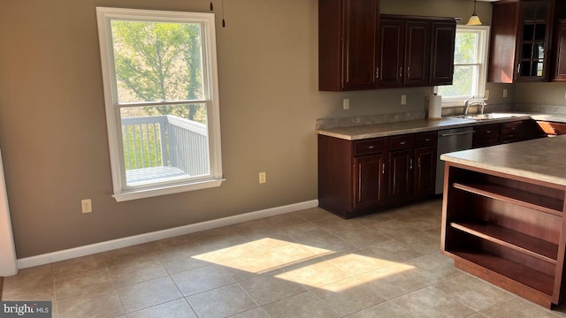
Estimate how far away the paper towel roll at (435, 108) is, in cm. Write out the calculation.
Edges: (434, 93), (434, 119)
Real span ≈ 33.3 cm
Span in pixels = 119 − 93 = 26 px
Focal length ≈ 410 px
Depth = focal length × real span ÷ span in pixels = 410 × 33.3 ÷ 26 = 525.1 cm
